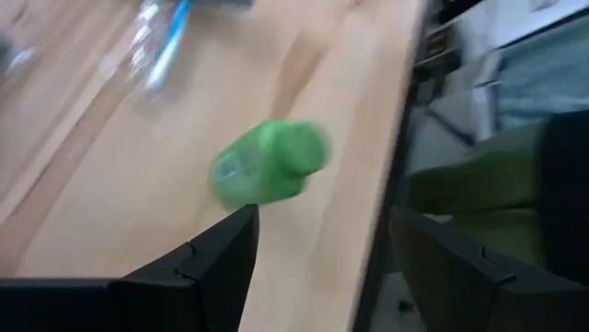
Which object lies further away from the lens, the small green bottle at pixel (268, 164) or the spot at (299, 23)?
The spot at (299, 23)
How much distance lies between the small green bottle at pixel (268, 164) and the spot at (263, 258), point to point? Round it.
Around 10cm
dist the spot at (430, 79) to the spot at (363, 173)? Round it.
Around 13cm
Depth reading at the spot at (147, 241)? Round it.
Around 17cm
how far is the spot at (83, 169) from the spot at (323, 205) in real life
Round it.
Around 16cm
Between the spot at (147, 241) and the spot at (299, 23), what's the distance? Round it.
Around 21cm
